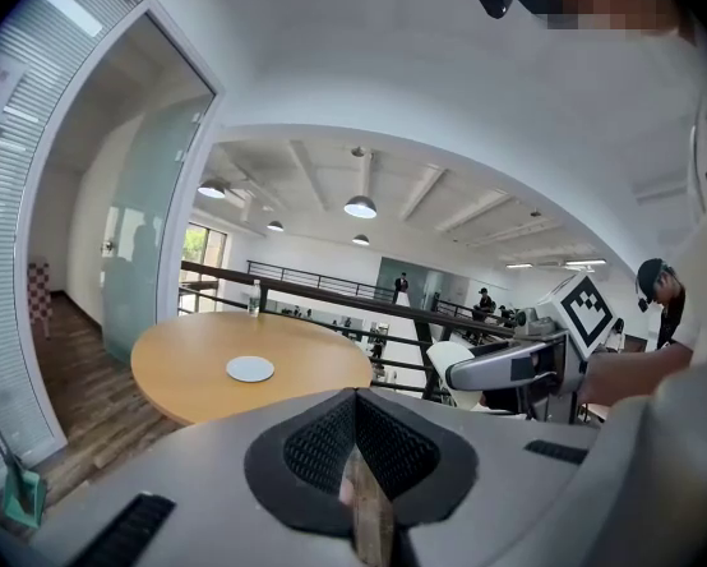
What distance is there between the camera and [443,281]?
685.9 centimetres

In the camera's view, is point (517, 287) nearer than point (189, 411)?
No

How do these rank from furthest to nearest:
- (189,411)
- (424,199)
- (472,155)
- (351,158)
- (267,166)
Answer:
(424,199), (267,166), (351,158), (472,155), (189,411)

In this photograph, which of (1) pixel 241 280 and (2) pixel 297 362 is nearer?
(2) pixel 297 362

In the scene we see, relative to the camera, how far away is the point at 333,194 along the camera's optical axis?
589.7cm

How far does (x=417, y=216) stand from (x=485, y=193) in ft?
8.553

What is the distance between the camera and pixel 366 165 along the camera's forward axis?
150.13 inches

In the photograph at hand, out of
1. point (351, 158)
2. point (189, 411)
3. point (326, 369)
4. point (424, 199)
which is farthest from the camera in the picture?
point (424, 199)

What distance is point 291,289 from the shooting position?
1277 mm

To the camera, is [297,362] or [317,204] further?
[317,204]

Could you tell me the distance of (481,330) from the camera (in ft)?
4.117

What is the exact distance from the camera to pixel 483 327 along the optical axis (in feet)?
4.125

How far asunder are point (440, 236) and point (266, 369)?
7452mm

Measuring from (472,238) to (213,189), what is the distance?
25.496 ft

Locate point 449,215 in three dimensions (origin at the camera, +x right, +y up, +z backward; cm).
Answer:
(303.0, 218.2, -557.2)

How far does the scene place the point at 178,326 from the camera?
68.5 centimetres

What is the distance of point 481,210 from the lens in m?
4.278

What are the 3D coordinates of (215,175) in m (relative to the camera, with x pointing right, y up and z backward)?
(-3.688, 2.934, -4.161)

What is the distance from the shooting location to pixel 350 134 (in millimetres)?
1278

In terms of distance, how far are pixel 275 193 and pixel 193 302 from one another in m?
4.368

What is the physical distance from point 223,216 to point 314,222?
3116mm

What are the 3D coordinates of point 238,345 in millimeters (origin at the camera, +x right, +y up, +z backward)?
(-471, -249, -693)

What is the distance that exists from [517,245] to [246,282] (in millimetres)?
7899
